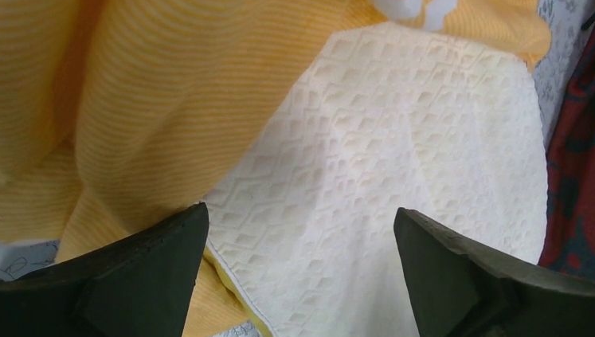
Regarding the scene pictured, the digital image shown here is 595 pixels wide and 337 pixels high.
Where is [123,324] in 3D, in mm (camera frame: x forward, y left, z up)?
(83, 42, -38)

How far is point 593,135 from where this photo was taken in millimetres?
483

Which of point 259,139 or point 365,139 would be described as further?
point 365,139

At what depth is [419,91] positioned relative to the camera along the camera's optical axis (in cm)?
21.3

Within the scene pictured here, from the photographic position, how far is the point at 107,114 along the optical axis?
4.21 inches

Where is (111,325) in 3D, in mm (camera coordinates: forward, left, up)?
(78, 43, -36)

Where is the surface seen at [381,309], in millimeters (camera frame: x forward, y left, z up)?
(246, -61, -103)

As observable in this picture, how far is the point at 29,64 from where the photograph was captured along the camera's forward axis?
9.4 centimetres

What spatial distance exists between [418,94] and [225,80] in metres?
0.137

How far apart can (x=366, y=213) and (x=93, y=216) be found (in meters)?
0.150

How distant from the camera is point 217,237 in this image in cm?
16.8

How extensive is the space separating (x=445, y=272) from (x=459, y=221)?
20.1cm

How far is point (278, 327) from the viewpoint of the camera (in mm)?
203

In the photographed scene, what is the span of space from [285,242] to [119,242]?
0.312 feet

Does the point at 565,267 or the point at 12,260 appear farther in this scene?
the point at 565,267

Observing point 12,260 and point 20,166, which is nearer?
point 20,166

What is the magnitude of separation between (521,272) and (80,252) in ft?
0.491

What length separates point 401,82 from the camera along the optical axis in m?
0.203

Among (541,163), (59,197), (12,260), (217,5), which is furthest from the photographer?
(541,163)

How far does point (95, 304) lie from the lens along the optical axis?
7.2 cm

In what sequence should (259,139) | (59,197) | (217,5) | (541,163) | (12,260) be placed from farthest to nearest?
(541,163)
(12,260)
(259,139)
(59,197)
(217,5)

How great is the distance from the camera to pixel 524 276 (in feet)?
0.238

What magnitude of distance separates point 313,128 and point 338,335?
14.4 cm
